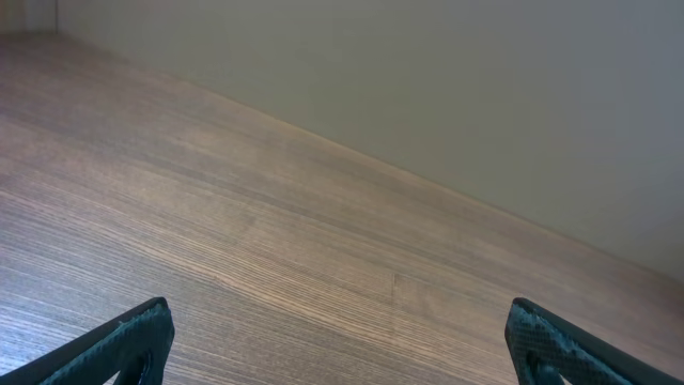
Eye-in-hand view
Camera distance of the plain wall seen at 429,87?
=> About 21.5 inches.
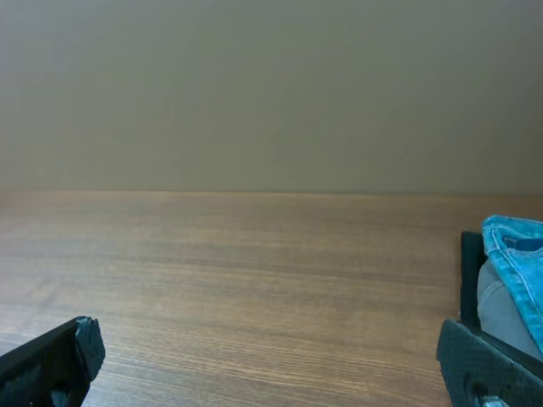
Camera distance of the plain beige wall seen at 274,92?
=> About 22.6 inches.
